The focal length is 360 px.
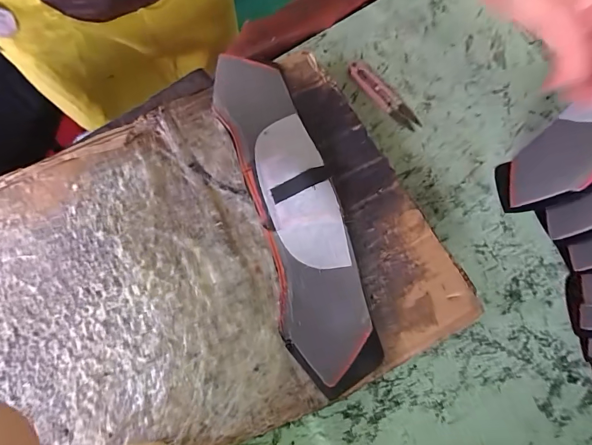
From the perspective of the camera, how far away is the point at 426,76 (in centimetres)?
40.6

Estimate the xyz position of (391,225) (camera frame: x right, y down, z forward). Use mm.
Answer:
(86, 3, 325)

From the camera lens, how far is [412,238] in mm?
323

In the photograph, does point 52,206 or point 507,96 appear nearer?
point 52,206

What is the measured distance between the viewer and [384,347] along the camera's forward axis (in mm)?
298

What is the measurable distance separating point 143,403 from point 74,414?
0.179 feet

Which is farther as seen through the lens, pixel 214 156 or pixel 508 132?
pixel 508 132

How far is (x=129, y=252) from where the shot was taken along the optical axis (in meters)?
0.32

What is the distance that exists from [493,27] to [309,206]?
0.33m

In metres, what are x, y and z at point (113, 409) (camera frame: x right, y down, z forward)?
(-0.144, 0.148, 0.286)

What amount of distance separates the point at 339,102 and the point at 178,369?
0.28 metres

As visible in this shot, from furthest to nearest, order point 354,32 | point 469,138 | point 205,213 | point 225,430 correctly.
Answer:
point 354,32 > point 469,138 > point 205,213 > point 225,430

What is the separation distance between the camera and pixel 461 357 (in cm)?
32.9

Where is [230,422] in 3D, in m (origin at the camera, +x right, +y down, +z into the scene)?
(-0.052, 0.157, 0.284)

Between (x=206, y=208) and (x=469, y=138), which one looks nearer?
(x=206, y=208)

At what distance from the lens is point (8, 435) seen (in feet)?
0.65

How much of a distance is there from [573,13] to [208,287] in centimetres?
32.9

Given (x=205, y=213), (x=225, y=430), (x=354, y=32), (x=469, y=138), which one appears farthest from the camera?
(x=354, y=32)

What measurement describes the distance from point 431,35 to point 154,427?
48.3 centimetres

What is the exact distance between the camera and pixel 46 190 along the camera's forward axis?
33.7 centimetres

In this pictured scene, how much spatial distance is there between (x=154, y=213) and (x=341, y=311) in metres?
0.19

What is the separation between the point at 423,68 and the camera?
409 mm

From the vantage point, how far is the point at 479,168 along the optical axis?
377mm
